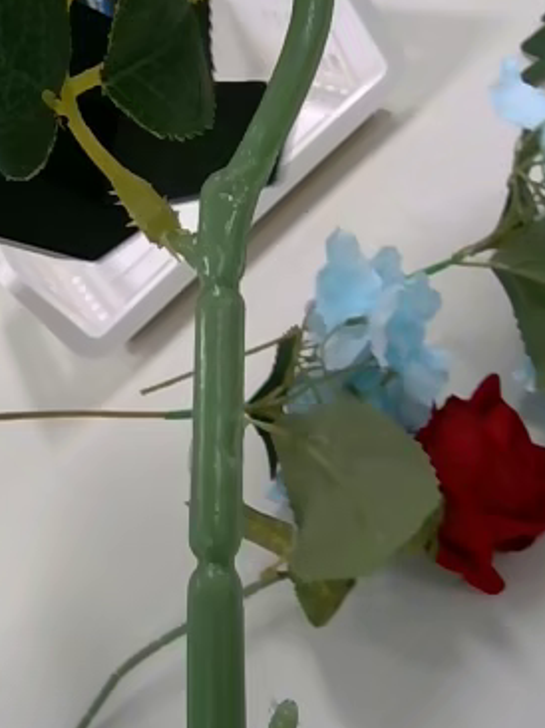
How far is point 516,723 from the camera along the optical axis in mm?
314

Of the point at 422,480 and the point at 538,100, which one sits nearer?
the point at 422,480

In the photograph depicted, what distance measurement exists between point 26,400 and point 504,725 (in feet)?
1.671

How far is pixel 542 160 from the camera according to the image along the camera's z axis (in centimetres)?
36.6

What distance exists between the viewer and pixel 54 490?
0.586 metres

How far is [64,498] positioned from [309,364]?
277 millimetres

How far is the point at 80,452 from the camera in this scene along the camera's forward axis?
599 millimetres

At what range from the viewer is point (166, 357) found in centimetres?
61.7

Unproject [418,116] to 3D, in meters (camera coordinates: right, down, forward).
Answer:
(0.116, -0.199, 0.642)

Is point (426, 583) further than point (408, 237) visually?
No

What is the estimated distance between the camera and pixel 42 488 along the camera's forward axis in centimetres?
59.6

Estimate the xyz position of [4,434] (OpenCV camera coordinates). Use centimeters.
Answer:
(-24.0, 6.4, 68.3)

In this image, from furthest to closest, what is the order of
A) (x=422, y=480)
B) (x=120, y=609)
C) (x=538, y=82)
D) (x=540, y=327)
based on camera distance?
1. (x=538, y=82)
2. (x=120, y=609)
3. (x=540, y=327)
4. (x=422, y=480)

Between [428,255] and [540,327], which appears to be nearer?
[540,327]

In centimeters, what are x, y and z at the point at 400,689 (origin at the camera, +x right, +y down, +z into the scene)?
(5.6, 14.3, 34.7)

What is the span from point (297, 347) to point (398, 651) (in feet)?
0.493

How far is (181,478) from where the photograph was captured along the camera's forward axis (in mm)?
514

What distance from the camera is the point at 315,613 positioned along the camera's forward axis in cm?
35.6

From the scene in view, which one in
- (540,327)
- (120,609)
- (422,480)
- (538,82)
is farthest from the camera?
(538,82)

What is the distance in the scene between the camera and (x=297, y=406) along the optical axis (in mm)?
382

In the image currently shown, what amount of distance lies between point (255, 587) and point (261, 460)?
10.1cm

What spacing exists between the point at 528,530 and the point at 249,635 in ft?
0.516

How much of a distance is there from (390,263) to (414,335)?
0.038 metres
